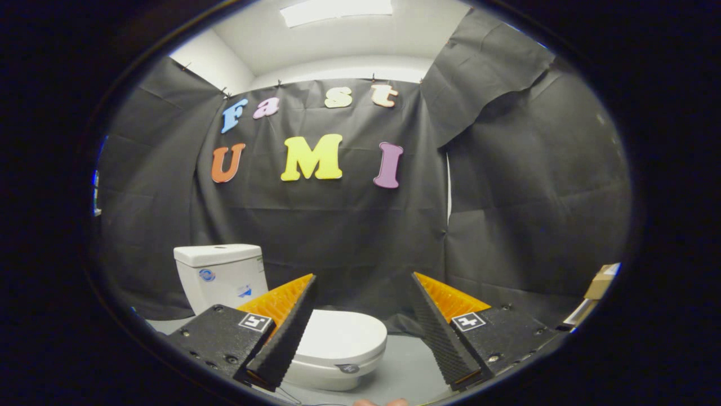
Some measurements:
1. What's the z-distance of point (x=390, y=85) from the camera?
It's 43.0 in away.
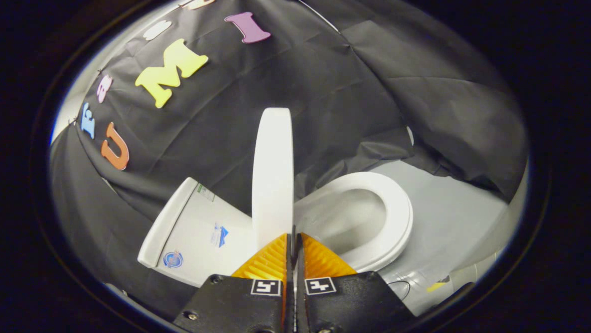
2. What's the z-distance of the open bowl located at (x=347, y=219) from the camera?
It's 19.5 in away.
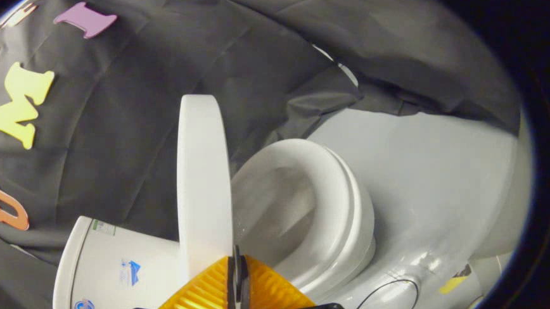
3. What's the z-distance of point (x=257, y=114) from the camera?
It's 40.1 in away.
